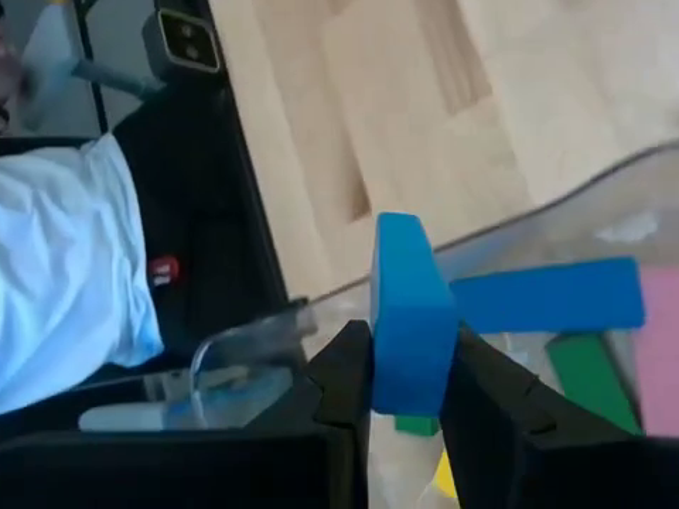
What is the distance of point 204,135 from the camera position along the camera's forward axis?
2.261ft

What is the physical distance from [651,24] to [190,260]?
2.048 feet

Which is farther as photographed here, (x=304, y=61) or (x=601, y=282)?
(x=304, y=61)

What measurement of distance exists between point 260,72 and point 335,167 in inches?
4.09

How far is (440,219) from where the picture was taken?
0.267 metres

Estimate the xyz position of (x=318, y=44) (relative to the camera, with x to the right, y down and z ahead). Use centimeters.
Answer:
(-1.4, -14.4, 31.4)

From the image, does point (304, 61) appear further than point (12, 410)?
No

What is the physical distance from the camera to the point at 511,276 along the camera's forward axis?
219 millimetres

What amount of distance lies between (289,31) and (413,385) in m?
0.309

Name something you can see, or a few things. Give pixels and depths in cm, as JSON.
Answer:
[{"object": "blue block", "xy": [409, 304], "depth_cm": 8.3}, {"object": "pink bar", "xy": [675, 354], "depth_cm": 18.2}, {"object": "light blue shirt", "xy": [24, 283], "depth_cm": 66.2}, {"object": "blue bar", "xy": [550, 299], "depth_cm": 20.5}]

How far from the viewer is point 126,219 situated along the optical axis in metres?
0.708

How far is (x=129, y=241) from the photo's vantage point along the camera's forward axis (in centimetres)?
70.5

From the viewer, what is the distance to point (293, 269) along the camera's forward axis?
0.341m

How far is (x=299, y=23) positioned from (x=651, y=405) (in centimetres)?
31.2

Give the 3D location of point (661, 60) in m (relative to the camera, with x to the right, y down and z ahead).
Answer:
(0.144, -0.087, 0.195)

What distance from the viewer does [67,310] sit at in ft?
2.261

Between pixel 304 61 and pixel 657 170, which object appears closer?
pixel 657 170

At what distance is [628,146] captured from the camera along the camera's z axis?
8.08 inches
